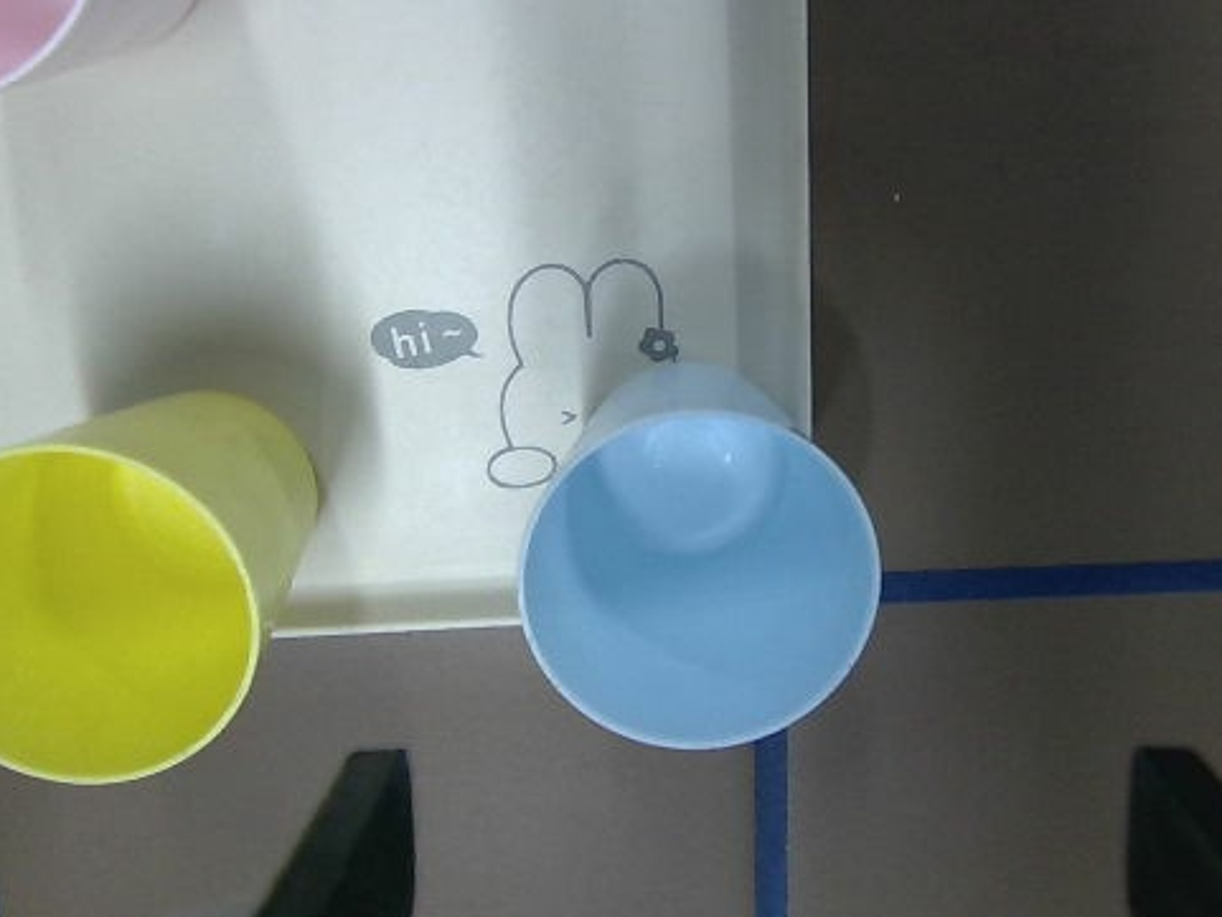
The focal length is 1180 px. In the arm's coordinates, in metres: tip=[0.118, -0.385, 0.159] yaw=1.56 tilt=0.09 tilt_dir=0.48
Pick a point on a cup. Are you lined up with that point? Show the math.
Cup: at (87, 585)
Going straight down, the gripper lands at: (712, 443)
Error right in the picture ≈ -0.153 m
Error up in the picture ≈ -0.020 m
Picture right, in the arm's axes = (cos(yaw), sin(yaw)) = (cos(1.56), sin(1.56)) = (0.011, 1.000)
Picture up, in the arm's axes = (-sin(yaw), cos(yaw)) = (-1.000, 0.011)
Move = error right × picture right + error up × picture up = -0.153 × (0.011, 1.000) + (-0.020) × (-1.000, 0.011) = (0.018, -0.153) m
Goal = tip + move = (0.118, -0.385) + (0.018, -0.153) = (0.136, -0.538) m
Distance to move = √(0.018² + (-0.153)²) = 0.154 m
Lined up (within 0.02 m)? 0.154 ≥ 0.02, so no
